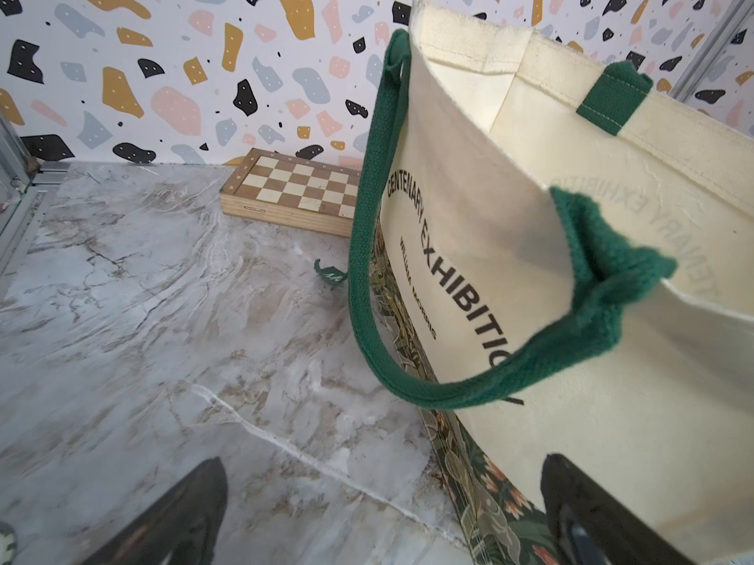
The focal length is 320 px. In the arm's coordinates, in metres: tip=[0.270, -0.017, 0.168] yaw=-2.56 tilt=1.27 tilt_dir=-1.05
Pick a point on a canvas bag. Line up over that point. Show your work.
Canvas bag: at (700, 418)
Going straight down, the gripper lands at: (345, 563)
Error right in the picture ~ 0.090 m
Error up in the picture ~ 0.009 m
Picture right, in the arm's axes = (cos(yaw), sin(yaw)) = (cos(-2.56), sin(-2.56)) = (-0.836, -0.549)
Picture up, in the arm's axes = (-sin(yaw), cos(yaw)) = (0.549, -0.836)
Move = error right * picture right + error up * picture up = 0.090 * (-0.836, -0.549) + 0.009 * (0.549, -0.836) = (-0.070, -0.057) m
New position = tip + move = (0.270, -0.017) + (-0.070, -0.057) = (0.200, -0.074) m
Distance to move = sqrt((-0.070)**2 + (-0.057)**2) = 0.090 m
Lined up already (within 0.02 m)? 0.090 >= 0.02, so no
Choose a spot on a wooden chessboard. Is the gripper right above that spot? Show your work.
Wooden chessboard: at (279, 189)
Going straight down, the gripper lands at: (345, 563)
Error right in the picture ~ -0.117 m
Error up in the picture ~ 0.348 m
Picture right, in the arm's axes = (cos(yaw), sin(yaw)) = (cos(-2.56), sin(-2.56)) = (-0.836, -0.549)
Picture up, in the arm's axes = (-sin(yaw), cos(yaw)) = (0.549, -0.836)
Move = error right * picture right + error up * picture up = -0.117 * (-0.836, -0.549) + 0.348 * (0.549, -0.836) = (0.289, -0.227) m
New position = tip + move = (0.270, -0.017) + (0.289, -0.227) = (0.559, -0.244) m
Distance to move = sqrt(0.289**2 + (-0.227)**2) = 0.367 m
Lined up (within 0.02 m)? 0.367 >= 0.02, so no
